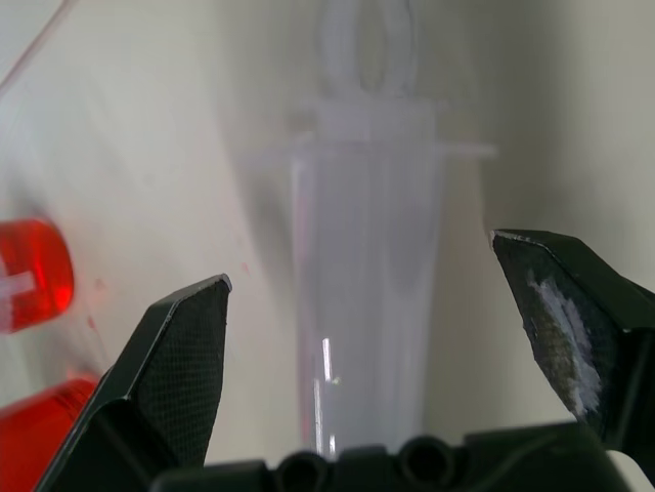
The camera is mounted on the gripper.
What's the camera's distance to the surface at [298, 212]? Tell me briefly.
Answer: Depth: 0.123 m.
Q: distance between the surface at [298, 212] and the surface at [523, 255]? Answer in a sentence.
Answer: They're about 0.064 m apart.
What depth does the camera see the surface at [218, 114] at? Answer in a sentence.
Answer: I'd estimate 0.137 m.
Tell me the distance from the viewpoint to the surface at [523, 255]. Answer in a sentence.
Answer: I'd estimate 0.084 m.
